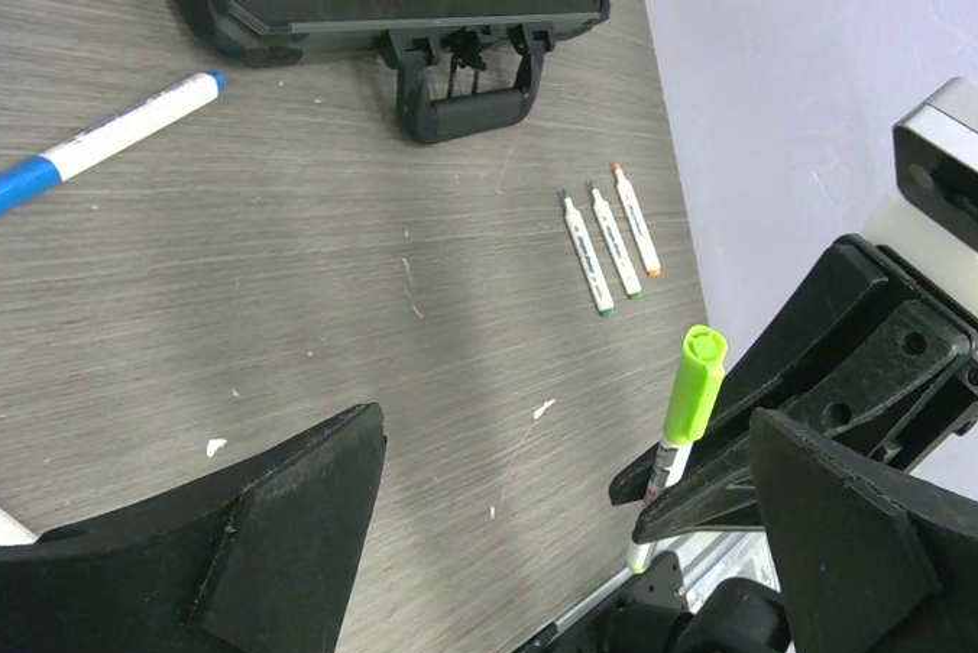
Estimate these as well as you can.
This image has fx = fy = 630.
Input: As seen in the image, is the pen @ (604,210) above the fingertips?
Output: Yes.
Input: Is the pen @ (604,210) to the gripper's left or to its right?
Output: Relative to my fingers, the pen @ (604,210) is on my right.
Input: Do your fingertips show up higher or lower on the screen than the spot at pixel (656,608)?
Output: The fingertips are higher in the picture.
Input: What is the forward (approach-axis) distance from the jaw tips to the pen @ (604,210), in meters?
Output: Ignoring sideways offset, the pen @ (604,210) is ahead of the fingertips along the gripper's pointing direction by 0.370m.
